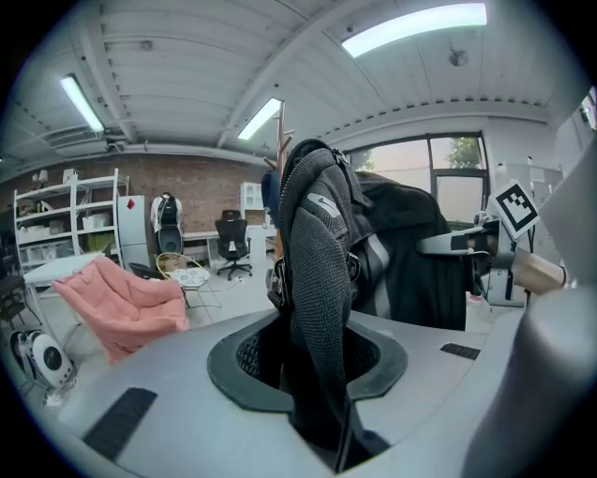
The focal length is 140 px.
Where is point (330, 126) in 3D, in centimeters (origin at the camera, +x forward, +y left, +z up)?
(229.6, -61.0, 220.6)

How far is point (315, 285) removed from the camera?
7.1cm

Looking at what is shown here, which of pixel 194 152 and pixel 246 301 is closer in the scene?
pixel 246 301

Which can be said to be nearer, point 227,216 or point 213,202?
point 227,216

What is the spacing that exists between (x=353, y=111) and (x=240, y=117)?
1.951 m

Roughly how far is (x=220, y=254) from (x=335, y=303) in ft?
8.508

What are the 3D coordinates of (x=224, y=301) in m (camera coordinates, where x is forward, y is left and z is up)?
(1.662, 0.974, -0.819)

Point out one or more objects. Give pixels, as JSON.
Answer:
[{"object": "grey mesh shoulder strap", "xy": [317, 280]}]

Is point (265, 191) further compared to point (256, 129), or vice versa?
point (256, 129)

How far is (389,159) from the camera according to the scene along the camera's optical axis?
2.146 meters

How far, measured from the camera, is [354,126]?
2120 millimetres

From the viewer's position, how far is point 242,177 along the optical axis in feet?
11.005

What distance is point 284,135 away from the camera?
26.74 inches

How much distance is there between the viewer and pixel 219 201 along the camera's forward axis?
3115 mm

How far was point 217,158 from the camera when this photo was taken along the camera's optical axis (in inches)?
113.27

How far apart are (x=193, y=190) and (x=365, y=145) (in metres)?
3.800

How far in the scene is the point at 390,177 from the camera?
2192 millimetres

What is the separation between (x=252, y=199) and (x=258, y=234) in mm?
914
